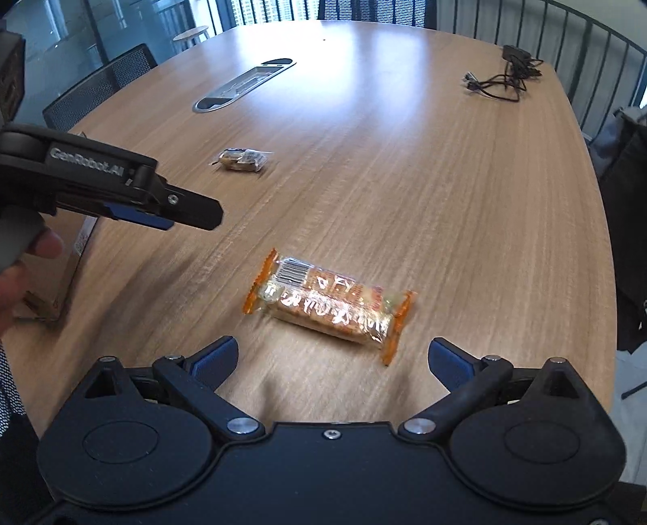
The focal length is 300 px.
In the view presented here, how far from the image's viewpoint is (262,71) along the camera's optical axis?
1.629ft

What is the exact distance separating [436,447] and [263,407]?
0.15 m

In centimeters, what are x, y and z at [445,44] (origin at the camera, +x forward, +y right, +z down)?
(56.7, 28.7, -56.2)

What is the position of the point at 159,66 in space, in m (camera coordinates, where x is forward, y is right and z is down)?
(0.732, -0.589, -0.688)

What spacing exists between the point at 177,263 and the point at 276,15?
7.238 feet

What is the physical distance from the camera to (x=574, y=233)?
23.0cm

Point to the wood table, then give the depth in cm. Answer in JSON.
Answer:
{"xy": [404, 182], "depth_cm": 27.7}

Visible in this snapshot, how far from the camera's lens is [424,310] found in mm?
203

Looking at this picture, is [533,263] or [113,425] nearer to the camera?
[113,425]

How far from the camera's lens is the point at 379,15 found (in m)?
1.22

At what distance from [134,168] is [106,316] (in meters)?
0.19

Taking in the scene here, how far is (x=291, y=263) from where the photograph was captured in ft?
0.68

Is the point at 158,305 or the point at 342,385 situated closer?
the point at 342,385

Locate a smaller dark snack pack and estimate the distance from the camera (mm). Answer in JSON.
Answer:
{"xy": [243, 158], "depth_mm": 293}

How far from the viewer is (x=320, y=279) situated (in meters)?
0.20

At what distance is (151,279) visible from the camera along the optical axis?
23.6cm

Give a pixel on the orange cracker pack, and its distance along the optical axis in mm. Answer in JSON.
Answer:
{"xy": [330, 305], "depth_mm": 190}

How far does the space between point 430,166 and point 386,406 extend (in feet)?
0.77

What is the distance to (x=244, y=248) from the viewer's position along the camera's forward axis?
0.25 metres

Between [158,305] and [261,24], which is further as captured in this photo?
[261,24]

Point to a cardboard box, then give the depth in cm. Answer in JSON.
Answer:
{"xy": [77, 259], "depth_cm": 25.1}
